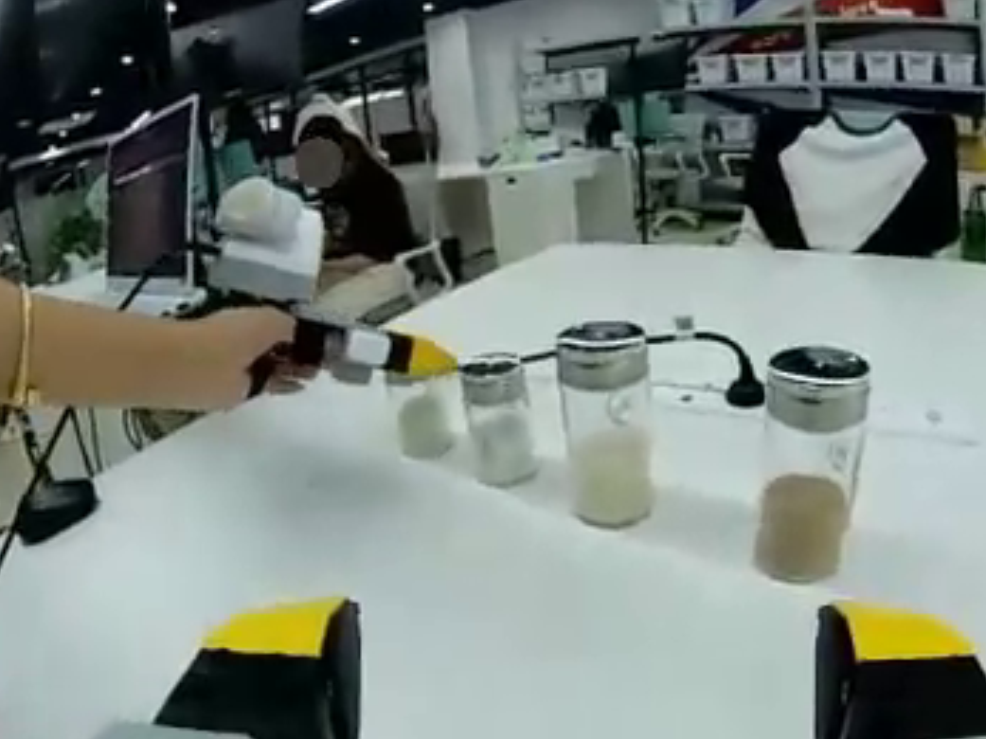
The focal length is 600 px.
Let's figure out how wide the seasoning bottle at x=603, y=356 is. 5.1 centimetres
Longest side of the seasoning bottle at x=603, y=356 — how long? 13.1 centimetres
